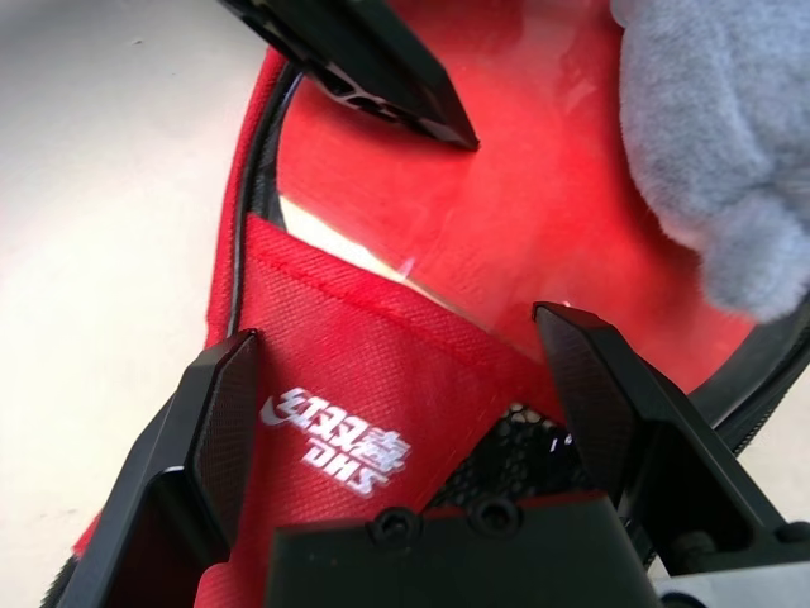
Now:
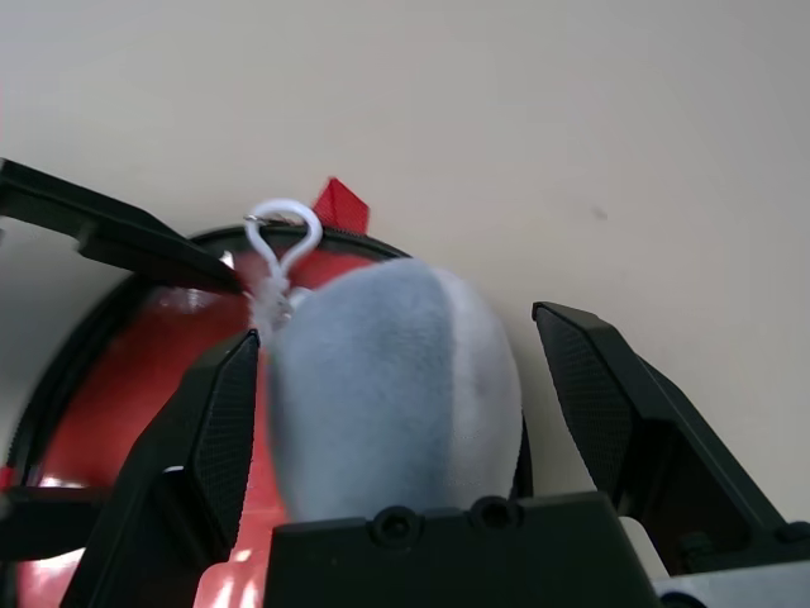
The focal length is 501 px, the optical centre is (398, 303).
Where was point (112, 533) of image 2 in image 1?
on the gripper
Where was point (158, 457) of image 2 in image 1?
on the gripper
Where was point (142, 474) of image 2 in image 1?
on the gripper
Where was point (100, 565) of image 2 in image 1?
on the gripper
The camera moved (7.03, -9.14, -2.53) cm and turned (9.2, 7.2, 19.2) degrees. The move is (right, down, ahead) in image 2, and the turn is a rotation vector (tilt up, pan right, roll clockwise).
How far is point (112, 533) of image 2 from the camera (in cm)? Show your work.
In image 1: it moves with the camera, so can't triangulate
Estimated depth ≈ 7.0 cm
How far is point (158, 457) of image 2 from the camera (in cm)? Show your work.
In image 1: it moves with the camera, so can't triangulate
Estimated depth ≈ 8.2 cm
